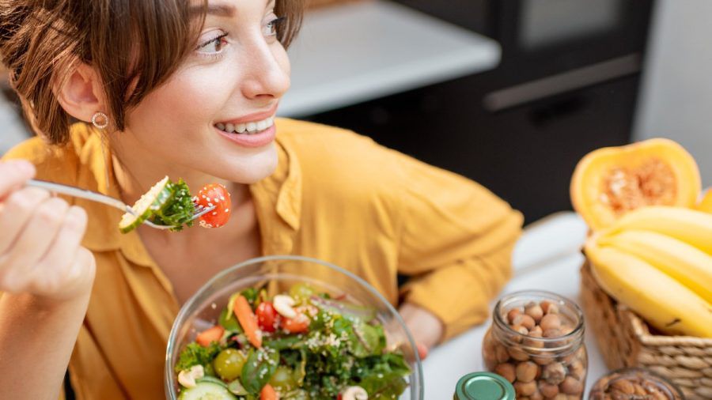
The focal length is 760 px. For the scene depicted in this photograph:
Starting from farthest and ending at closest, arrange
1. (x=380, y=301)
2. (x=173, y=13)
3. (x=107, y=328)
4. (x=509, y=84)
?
(x=509, y=84), (x=107, y=328), (x=380, y=301), (x=173, y=13)

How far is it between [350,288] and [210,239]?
0.29m

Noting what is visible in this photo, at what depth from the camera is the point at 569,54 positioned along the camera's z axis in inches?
108

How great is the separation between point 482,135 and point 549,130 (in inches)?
12.6

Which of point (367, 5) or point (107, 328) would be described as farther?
point (367, 5)

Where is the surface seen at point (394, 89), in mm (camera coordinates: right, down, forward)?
(115, -330, 2260)

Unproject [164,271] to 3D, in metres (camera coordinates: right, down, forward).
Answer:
(-0.30, 0.11, 1.17)

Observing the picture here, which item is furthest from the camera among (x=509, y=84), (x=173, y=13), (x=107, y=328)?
(x=509, y=84)

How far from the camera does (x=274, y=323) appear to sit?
968 millimetres

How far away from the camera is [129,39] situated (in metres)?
0.84

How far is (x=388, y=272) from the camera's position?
50.0 inches

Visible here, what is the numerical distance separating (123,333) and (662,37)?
99.8 inches

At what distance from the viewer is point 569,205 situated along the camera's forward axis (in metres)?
2.96

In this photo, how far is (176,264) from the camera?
1179mm

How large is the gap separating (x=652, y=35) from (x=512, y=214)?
1973mm

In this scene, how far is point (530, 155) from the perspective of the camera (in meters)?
2.82

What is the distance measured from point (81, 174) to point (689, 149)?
2.56m

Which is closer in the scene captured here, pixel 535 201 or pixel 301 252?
pixel 301 252

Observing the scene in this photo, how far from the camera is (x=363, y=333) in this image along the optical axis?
0.95 metres

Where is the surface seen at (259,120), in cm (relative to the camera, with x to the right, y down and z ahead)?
(-12, -10, 94)

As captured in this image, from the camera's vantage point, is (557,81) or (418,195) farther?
(557,81)

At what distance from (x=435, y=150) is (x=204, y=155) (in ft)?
5.57

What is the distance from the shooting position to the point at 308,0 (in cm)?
115
